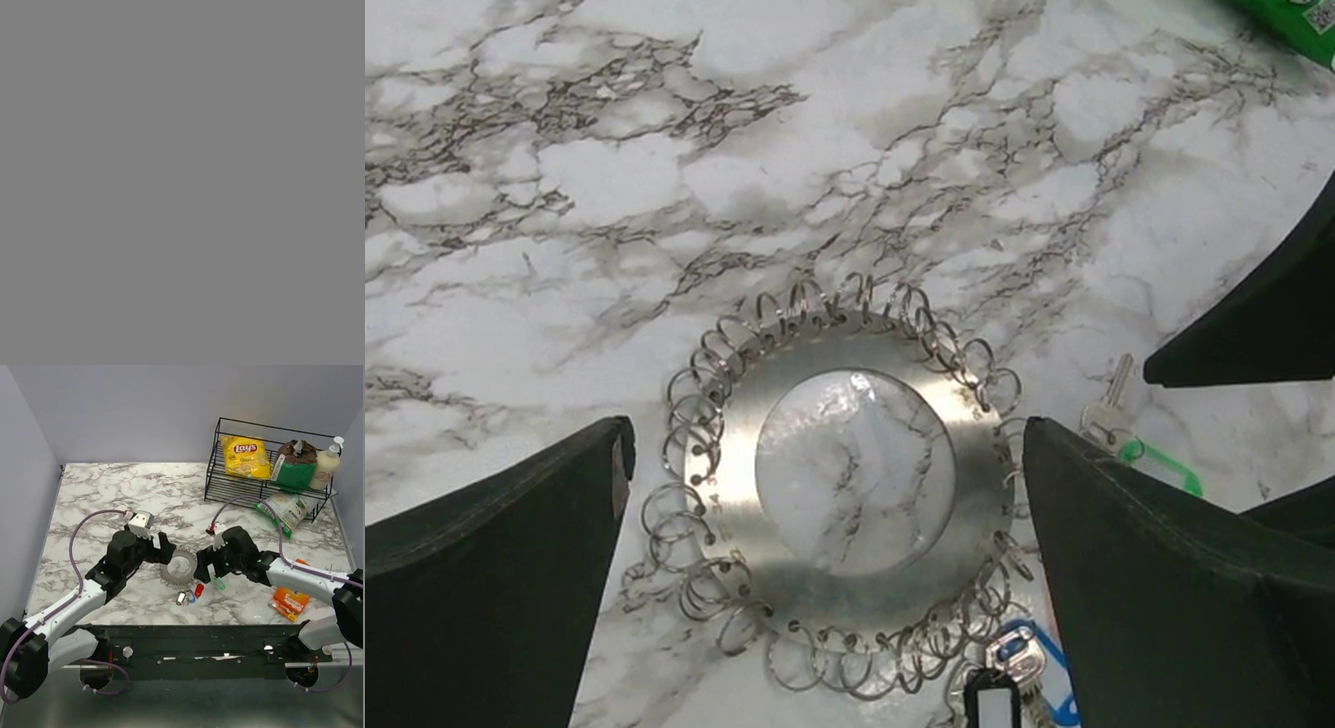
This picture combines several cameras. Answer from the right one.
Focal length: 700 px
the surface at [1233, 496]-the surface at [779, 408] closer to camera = surface at [779, 408]
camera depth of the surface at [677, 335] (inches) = 11.2
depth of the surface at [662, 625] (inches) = 9.9
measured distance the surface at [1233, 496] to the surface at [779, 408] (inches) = 9.1
